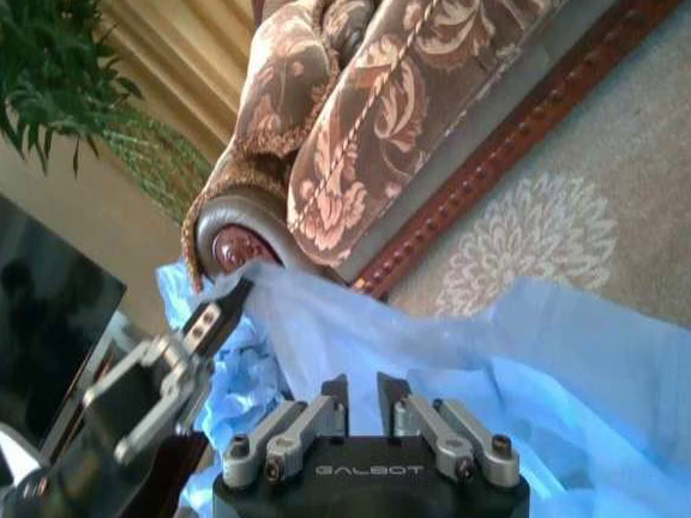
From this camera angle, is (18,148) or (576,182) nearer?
(576,182)

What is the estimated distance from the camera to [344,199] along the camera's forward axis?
938 mm

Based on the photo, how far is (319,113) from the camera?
3.360 ft

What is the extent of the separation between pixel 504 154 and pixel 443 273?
30.2 cm

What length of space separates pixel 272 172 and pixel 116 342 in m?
1.72

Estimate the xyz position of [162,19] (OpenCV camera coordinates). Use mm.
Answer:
(-1192, -1167, 2499)

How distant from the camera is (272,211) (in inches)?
42.25

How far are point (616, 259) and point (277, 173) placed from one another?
2.628 feet

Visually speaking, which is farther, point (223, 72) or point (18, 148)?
point (223, 72)

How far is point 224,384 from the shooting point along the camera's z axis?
1369mm

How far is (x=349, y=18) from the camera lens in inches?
51.60

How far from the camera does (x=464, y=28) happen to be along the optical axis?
2.436 ft

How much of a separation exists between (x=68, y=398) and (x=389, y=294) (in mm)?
1788

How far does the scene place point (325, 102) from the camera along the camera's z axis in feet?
3.24

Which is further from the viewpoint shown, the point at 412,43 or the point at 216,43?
the point at 216,43

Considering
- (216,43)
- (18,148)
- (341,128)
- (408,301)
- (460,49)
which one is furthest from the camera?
(216,43)

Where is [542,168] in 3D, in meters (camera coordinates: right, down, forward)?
(0.483, -0.166, 0.966)

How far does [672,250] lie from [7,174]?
2820 mm

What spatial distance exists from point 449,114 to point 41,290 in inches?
85.98

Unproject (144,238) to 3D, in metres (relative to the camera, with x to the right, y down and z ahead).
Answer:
(-1.340, -0.105, 2.551)

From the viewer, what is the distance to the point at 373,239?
1075 millimetres

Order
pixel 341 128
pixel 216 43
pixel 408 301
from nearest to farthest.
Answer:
1. pixel 341 128
2. pixel 408 301
3. pixel 216 43

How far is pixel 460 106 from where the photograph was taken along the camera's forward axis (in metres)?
0.81
